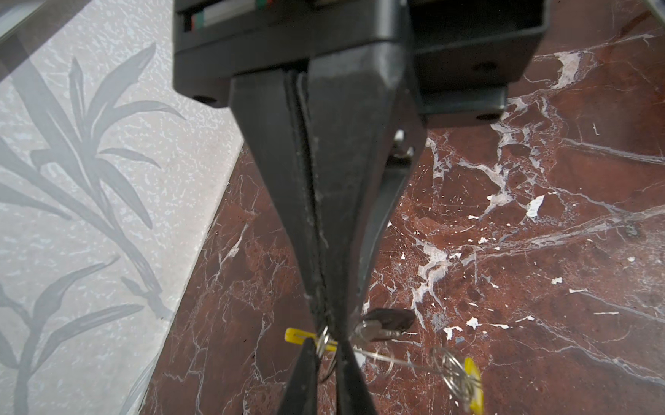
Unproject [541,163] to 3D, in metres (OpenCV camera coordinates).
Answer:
(0.235, -0.047, 0.294)

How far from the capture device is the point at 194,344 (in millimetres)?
414

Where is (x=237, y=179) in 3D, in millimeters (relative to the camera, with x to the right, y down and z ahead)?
(-221, -60, 587)

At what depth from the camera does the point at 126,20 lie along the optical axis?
48.6 centimetres

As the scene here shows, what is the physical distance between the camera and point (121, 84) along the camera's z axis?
471 millimetres

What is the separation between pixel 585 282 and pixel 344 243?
277 millimetres

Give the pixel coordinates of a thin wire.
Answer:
(400, 361)

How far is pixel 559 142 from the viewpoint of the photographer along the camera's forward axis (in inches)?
11.60

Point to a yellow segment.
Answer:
[295, 336]

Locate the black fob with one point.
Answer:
[387,320]

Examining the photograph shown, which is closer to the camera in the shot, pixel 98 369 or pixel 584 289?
pixel 584 289

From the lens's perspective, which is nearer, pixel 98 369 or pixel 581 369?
pixel 581 369

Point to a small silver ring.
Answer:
[323,342]

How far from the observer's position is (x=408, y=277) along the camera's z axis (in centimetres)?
30.4

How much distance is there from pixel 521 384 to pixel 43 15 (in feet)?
2.481

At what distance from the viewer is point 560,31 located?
0.363 metres

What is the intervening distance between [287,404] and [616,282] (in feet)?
0.972

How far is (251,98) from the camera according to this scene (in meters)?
0.067

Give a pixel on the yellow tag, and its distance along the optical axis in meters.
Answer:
(473, 386), 0.225 meters

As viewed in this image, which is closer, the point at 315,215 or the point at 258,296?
the point at 315,215

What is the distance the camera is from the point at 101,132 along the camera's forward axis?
437 mm

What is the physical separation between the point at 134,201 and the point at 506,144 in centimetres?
60.7
